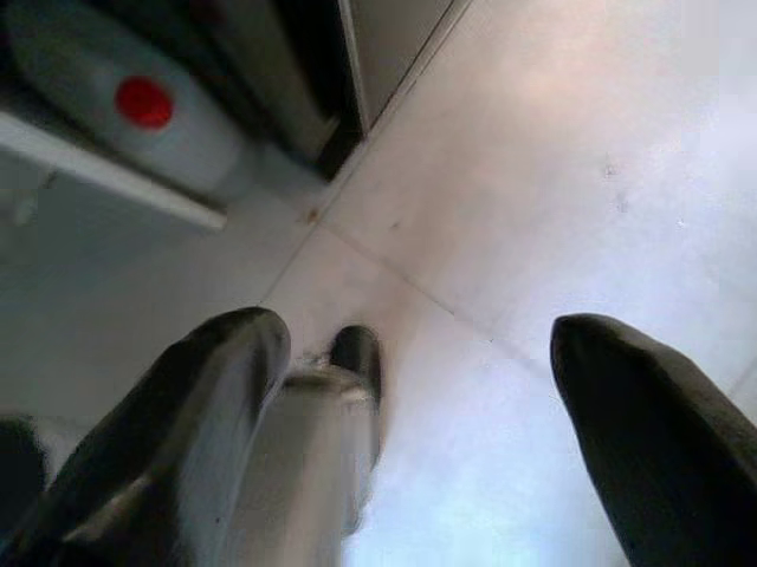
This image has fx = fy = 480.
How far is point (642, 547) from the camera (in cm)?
7.1
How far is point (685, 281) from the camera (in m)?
0.595
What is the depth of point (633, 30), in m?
0.602
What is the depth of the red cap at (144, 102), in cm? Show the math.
Real size: about 4.1 cm
Opposite edges: (128, 119), (161, 87)
Size in pixels = sqrt((161 - 128)^2 + (119 - 87)^2) = 46 px
Distance = focal length * real size / size in pixels = 480 * 4.1 / 46 = 42.8 cm
